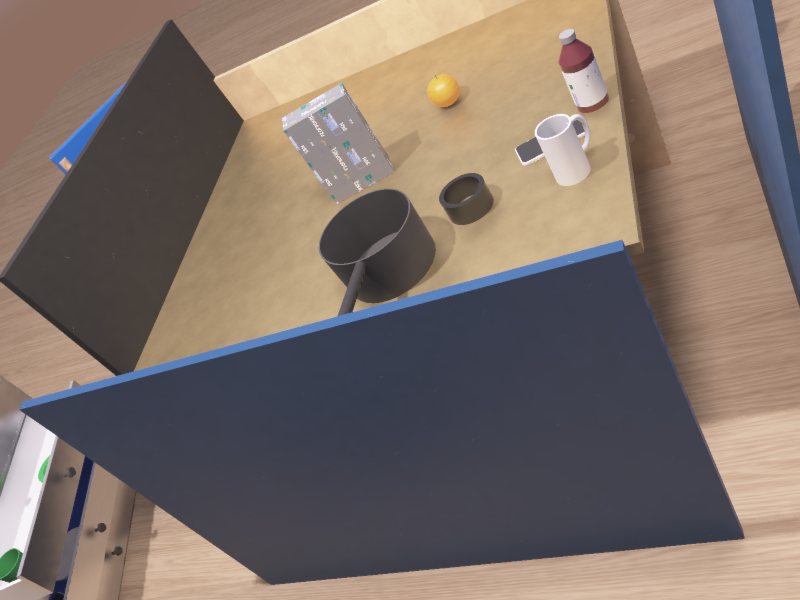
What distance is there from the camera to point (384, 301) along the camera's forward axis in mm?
1439

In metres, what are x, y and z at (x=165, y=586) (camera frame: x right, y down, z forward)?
(-0.672, 0.821, 2.160)

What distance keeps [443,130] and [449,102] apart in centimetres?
8.1

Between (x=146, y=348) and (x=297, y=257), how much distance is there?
41.8 cm

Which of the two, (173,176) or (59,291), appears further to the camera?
(173,176)

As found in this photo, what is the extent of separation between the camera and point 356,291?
4.247 feet

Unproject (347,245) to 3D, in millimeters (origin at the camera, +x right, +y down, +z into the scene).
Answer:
(-107, -111, 1537)

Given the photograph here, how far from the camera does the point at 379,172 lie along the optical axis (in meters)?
1.722

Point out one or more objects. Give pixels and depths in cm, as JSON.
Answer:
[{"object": "box", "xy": [338, 144], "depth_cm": 166.1}]

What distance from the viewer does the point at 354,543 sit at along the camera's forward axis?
5.667ft

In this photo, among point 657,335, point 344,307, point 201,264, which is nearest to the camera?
point 657,335

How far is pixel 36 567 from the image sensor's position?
5.863 ft

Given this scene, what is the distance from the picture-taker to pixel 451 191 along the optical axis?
1508 millimetres

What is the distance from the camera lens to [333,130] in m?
1.638

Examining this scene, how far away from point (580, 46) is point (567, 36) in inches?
1.32

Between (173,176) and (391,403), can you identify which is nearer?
(391,403)

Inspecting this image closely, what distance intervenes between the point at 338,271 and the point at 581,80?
60.2 cm

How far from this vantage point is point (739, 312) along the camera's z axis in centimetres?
183.8
